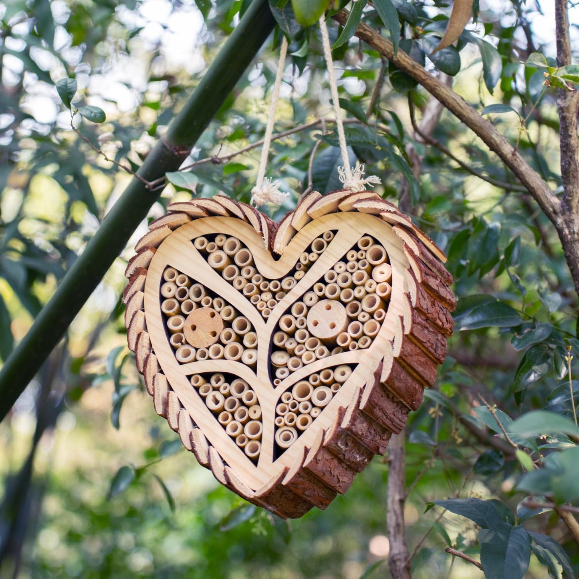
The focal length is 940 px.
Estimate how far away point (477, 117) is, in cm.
85.2
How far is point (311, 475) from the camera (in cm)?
70.4
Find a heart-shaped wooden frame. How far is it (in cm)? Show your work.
Location: (373, 370)
Opposite edges: (128, 285), (431, 384)
Apparent size = √((431 − 128)² + (384 − 285)²) = 319 px
Real size ≈ 24.5 cm
Depth = focal length × real size / apparent size = 940 × 24.5 / 319 = 72.2 cm
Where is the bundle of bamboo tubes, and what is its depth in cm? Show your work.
Location: (204, 323)
Opposite edges: (161, 286), (254, 365)
Apparent size = √((254 − 161)² + (365 − 286)²) = 122 px
Real size ≈ 10.2 cm
Depth = focal length × real size / apparent size = 940 × 10.2 / 122 = 78.6 cm
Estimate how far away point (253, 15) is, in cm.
86.2
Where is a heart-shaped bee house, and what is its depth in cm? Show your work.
Location: (288, 336)
Opposite edges: (135, 355), (450, 318)
Apparent size = √((450 − 135)² + (355 − 318)²) = 317 px
Real size ≈ 25.2 cm
Depth = focal length × real size / apparent size = 940 × 25.2 / 317 = 74.7 cm
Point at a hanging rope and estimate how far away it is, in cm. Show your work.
Location: (345, 170)
Opposite edges: (319, 18), (358, 190)
Apparent size = √((358 − 319)² + (190 − 18)²) = 176 px
Real size ≈ 14.6 cm
Depth = focal length × real size / apparent size = 940 × 14.6 / 176 = 78.0 cm
